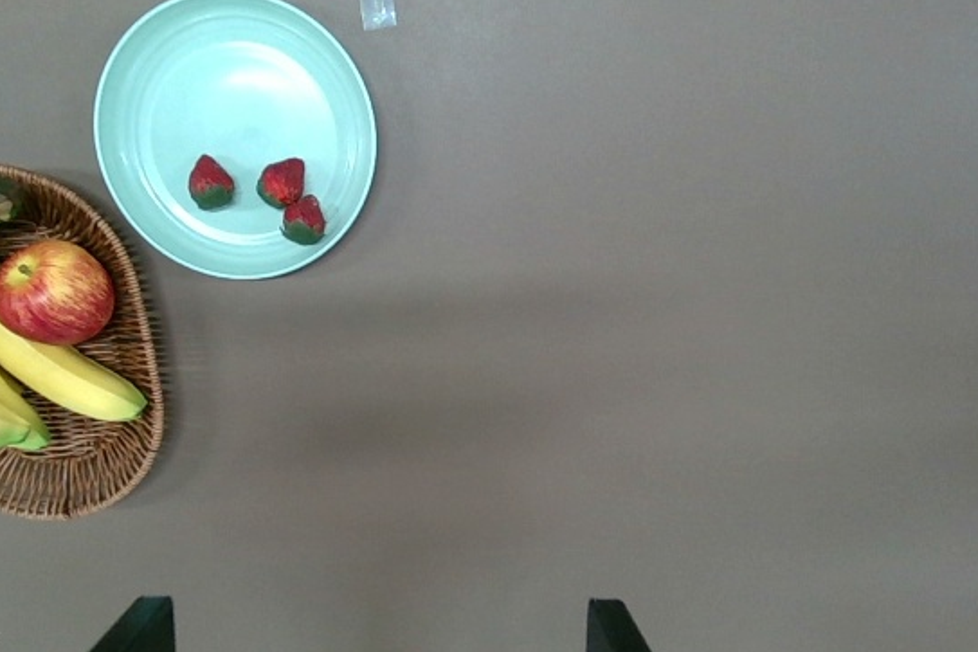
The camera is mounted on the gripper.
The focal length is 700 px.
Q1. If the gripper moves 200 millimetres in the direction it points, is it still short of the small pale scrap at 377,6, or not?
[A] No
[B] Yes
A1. [B] Yes

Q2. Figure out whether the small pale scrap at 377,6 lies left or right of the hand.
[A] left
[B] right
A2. [A] left

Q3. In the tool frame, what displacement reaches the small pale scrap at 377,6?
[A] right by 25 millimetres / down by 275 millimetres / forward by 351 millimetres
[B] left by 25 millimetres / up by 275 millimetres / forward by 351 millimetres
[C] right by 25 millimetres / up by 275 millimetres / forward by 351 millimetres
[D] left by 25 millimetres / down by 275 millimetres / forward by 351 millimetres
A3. [B] left by 25 millimetres / up by 275 millimetres / forward by 351 millimetres

